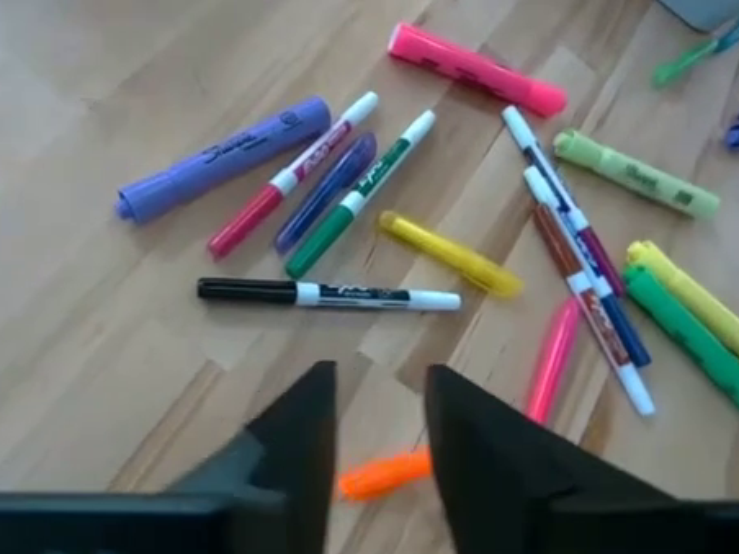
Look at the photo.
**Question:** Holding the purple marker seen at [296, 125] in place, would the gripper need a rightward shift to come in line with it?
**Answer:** no

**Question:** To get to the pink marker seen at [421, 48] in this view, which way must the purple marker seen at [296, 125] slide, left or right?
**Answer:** right

